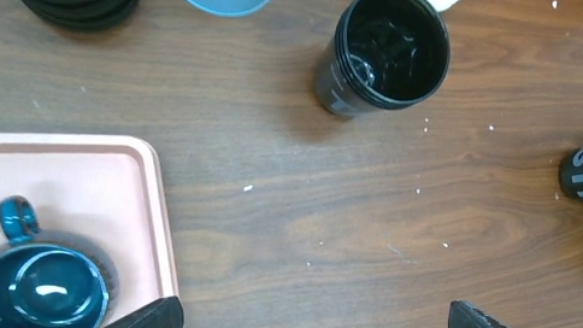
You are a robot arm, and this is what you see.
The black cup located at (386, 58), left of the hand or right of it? Right
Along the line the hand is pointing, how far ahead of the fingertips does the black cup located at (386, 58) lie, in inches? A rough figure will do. Around 12 in
